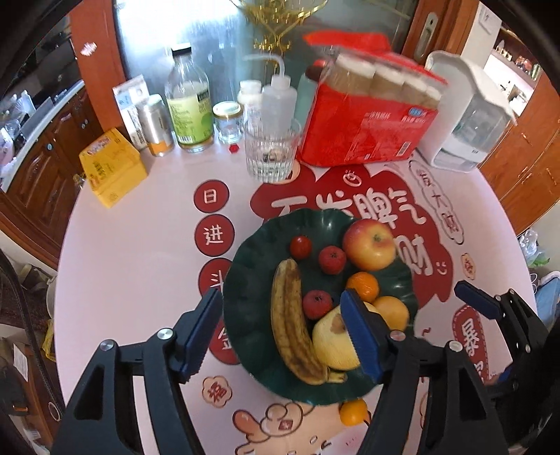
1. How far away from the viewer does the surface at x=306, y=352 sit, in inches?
7.5
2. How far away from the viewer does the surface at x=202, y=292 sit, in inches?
9.6
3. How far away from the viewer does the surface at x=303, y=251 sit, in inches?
10.1
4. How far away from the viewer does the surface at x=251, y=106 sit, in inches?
13.2
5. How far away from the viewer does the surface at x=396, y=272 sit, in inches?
10.1
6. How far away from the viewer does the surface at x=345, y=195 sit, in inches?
13.2
